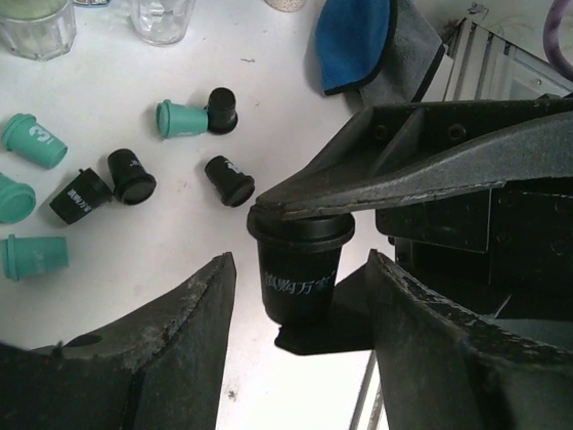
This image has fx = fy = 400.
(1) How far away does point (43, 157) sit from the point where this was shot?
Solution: Around 12.9 in.
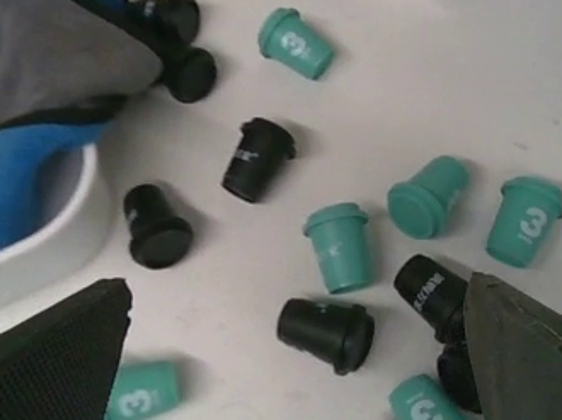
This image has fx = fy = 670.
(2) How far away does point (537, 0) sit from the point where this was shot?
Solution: Around 17.6 in.
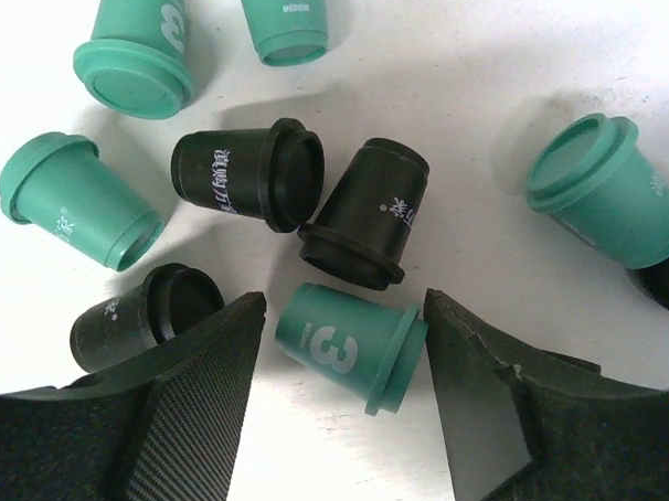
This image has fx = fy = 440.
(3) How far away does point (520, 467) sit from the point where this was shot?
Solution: Around 2.8 in.
